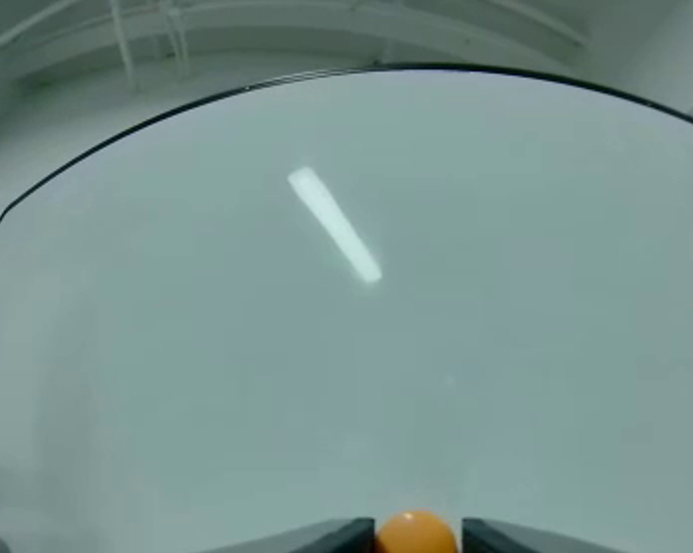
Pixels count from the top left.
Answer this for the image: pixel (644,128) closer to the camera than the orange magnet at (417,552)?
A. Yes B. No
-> B
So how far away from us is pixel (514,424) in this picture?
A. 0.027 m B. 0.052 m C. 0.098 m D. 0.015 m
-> C
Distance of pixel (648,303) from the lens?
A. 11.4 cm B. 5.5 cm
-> A
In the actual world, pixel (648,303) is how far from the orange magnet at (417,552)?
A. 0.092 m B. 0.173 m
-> B
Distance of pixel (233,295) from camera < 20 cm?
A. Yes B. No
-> A
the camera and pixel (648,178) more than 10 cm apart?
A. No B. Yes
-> B
